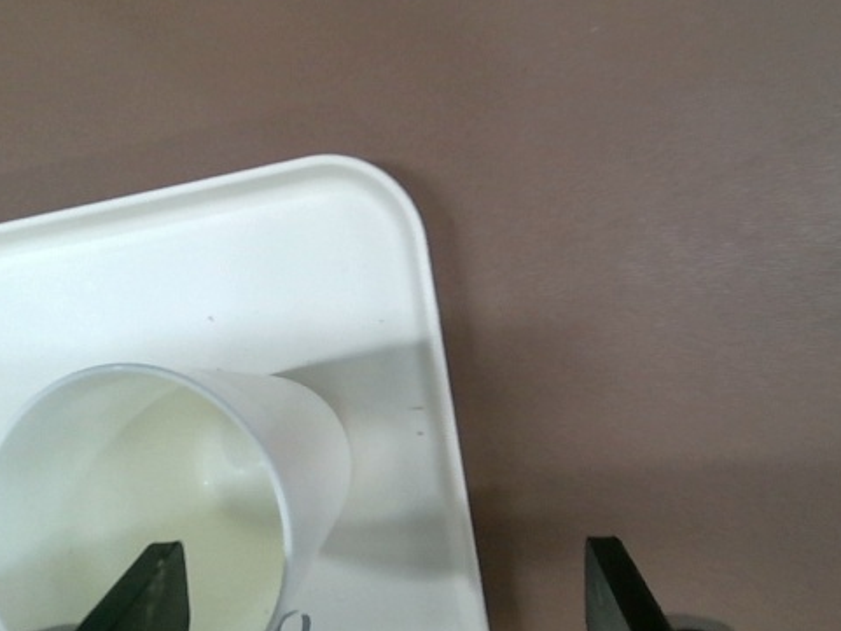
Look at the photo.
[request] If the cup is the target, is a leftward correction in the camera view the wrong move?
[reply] No.
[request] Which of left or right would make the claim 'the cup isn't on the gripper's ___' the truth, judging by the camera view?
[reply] Right.
